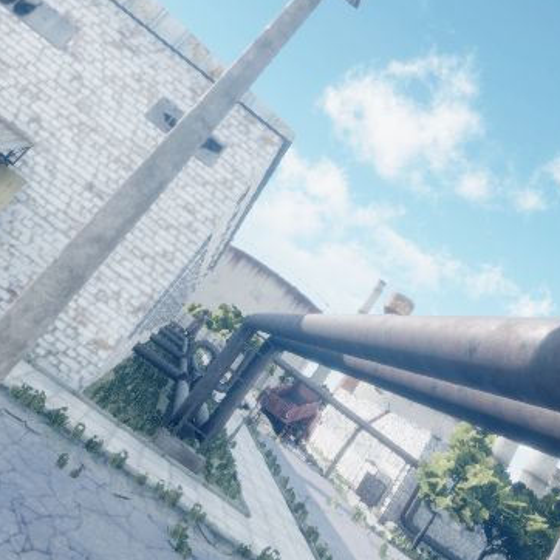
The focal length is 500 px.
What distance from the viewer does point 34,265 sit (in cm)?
1632

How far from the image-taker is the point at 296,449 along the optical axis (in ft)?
152

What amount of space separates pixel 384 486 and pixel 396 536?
735cm

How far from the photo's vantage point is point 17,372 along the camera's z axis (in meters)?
14.3

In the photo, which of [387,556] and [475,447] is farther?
[475,447]

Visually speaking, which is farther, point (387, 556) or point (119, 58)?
point (387, 556)

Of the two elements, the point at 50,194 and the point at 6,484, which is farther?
the point at 50,194

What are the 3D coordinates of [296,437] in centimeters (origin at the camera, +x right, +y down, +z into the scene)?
(166, 1443, 4761)

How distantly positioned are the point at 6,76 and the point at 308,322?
14.4 m

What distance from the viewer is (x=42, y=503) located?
29.8ft

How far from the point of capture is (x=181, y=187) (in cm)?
1727

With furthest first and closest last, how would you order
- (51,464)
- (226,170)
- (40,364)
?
(226,170) > (40,364) > (51,464)

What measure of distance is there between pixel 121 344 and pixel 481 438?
2780 centimetres

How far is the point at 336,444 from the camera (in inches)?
2250

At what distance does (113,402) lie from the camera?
17982 mm

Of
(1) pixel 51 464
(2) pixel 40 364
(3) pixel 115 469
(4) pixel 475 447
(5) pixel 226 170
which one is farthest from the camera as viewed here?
(4) pixel 475 447

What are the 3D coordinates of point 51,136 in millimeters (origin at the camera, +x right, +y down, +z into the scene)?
(-7566, -4842, 16602)

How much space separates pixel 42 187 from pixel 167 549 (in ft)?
38.3

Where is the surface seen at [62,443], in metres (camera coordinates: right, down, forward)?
(-4.95, 3.67, 12.00)

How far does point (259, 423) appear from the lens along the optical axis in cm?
3816

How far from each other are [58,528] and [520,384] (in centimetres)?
832

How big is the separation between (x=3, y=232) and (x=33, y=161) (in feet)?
8.16

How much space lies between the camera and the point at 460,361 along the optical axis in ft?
12.3
